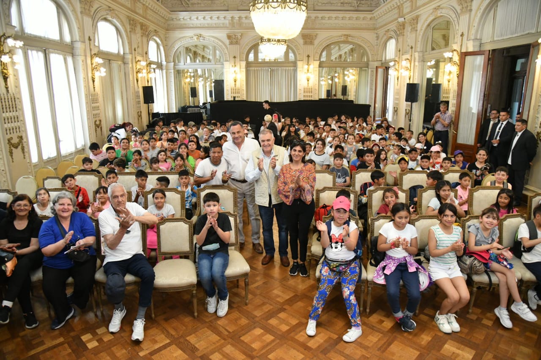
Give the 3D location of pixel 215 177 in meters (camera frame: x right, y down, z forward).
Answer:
(-0.70, -0.03, 4.79)

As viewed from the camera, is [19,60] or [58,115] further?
[58,115]

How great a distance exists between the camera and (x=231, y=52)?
17438 millimetres

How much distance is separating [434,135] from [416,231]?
7.24 meters

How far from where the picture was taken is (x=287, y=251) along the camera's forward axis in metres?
4.88

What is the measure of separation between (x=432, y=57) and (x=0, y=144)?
11.6 m

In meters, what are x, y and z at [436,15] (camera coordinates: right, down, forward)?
(4.77, -4.71, 10.80)

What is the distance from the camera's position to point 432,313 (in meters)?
3.71

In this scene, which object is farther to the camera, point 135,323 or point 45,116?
point 45,116

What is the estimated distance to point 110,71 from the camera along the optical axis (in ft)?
38.1

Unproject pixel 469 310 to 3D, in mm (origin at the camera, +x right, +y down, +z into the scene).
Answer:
(1948, 1279, 3689)

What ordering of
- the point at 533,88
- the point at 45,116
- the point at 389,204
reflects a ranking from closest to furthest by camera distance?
the point at 389,204 → the point at 533,88 → the point at 45,116

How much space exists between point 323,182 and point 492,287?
2417 millimetres

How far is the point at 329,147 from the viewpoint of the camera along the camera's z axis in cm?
782

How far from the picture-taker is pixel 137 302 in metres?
3.93

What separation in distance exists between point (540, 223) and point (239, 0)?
640 inches

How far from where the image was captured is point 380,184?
505 cm

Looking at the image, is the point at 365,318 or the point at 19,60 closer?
the point at 365,318

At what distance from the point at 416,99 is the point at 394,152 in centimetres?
553

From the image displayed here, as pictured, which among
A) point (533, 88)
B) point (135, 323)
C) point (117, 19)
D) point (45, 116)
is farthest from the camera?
point (117, 19)

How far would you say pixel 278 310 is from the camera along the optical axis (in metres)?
3.76

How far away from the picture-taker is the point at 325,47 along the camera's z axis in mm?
18000

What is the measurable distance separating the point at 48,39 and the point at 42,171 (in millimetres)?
4090
